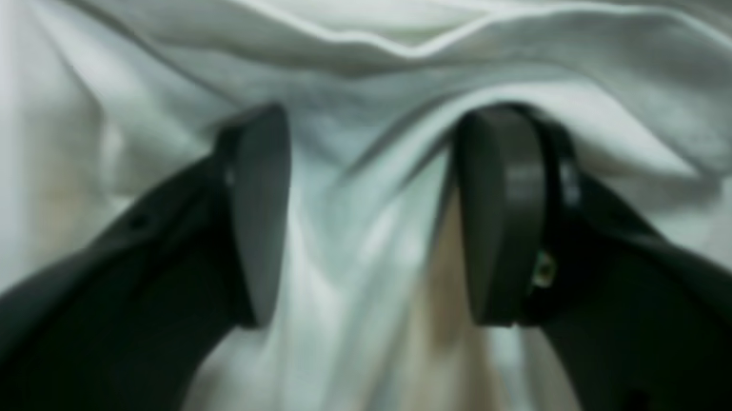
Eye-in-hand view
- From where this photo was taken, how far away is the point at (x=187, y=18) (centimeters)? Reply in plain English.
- The estimated depth of the point at (x=187, y=18) from the camera is 11.2cm.
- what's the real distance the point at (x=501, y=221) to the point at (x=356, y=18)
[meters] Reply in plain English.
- The direct distance between the point at (x=501, y=221) and the point at (x=356, y=18) works out to 0.055m.
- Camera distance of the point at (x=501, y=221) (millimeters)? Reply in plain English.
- Measured from the camera, the point at (x=501, y=221) is 86mm away.
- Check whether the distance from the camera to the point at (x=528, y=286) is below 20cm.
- Yes
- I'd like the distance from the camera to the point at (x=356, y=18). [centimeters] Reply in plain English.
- The camera sees the point at (x=356, y=18) at a depth of 11.0cm.
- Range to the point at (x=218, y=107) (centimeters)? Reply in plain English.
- The point at (x=218, y=107) sits 12.2cm from the camera.
